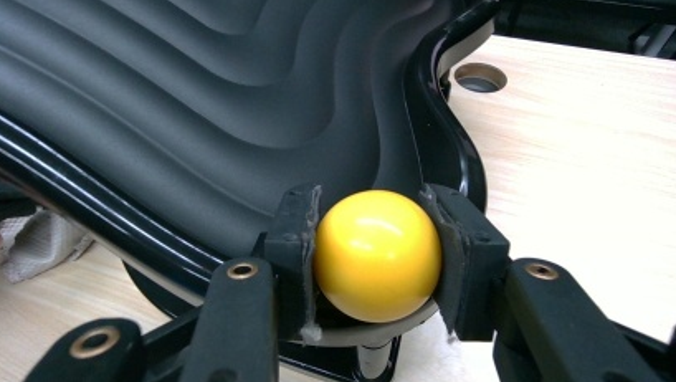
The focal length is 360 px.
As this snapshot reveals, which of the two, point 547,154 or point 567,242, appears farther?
point 547,154

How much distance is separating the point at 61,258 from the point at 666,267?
0.393 metres

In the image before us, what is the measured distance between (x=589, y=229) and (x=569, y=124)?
0.350 feet

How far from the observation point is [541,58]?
364 mm

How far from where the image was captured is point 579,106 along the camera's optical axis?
31.6 cm

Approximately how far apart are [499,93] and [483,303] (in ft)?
1.006

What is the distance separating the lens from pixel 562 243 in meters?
0.236

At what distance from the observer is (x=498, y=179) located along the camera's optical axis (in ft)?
0.888

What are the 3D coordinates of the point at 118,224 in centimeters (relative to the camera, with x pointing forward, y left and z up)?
(10.6, 6.5, -1.0)

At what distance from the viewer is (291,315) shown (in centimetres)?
7.8

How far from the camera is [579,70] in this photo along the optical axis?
13.76 inches

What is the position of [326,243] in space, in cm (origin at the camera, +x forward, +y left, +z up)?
(8.6, 0.3, -1.3)

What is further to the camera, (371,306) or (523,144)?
(523,144)

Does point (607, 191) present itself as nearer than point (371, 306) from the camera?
No

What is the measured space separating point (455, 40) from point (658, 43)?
5.332ft

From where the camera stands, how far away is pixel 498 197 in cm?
26.1

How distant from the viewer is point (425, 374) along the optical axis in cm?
19.2
